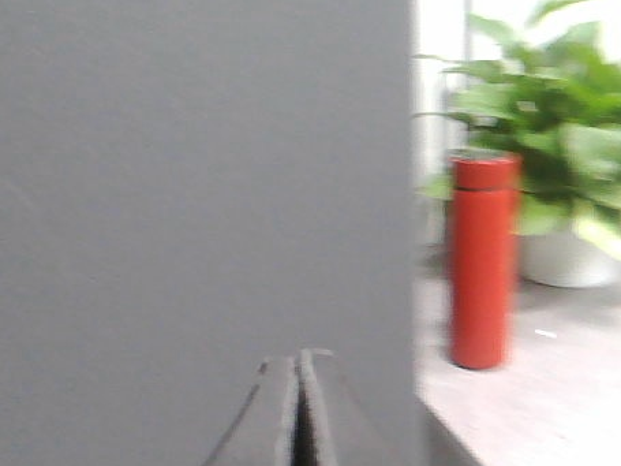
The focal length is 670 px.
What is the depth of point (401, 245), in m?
0.393
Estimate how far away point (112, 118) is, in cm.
33.3
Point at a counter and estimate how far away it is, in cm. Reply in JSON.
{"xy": [594, 421], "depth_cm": 64.8}
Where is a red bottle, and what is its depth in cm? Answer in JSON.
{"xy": [483, 258], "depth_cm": 71.0}
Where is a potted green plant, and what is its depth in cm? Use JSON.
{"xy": [582, 160], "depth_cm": 80.0}
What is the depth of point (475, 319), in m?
0.733
